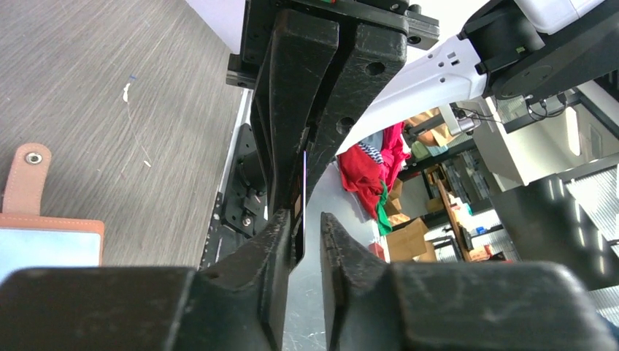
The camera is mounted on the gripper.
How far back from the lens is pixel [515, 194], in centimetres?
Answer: 347.3 centimetres
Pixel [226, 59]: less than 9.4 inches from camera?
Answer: no
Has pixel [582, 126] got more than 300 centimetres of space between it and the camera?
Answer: yes
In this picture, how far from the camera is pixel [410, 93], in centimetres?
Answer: 36.2 centimetres
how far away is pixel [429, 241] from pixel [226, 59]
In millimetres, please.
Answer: 2640 millimetres
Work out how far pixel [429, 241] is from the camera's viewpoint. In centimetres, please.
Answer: 278.6 centimetres
